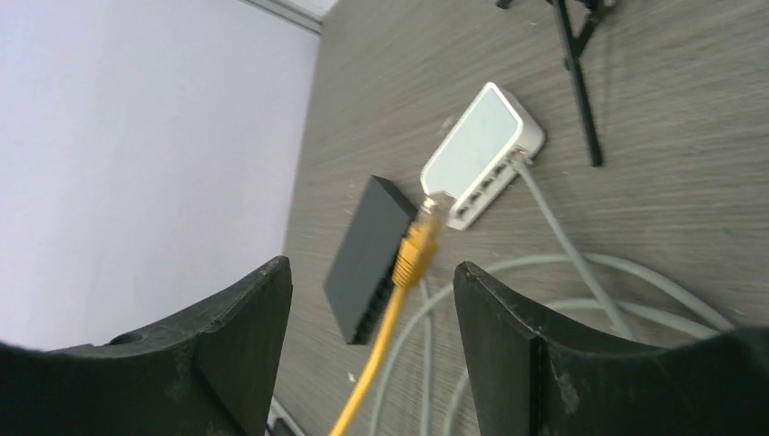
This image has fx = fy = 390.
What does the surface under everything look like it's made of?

Greyish wood or wood-look material

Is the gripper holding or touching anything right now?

It doesn't appear to be holding anything; its two fingers are open, with a yellow cable visible between them.

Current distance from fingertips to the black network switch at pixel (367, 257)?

roughly 10.3 inches

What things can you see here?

Black gripper fingers, yellow cable with clear plug, white box with ports, black box, pale cables, black stand leg, wood-grain surface, white surface

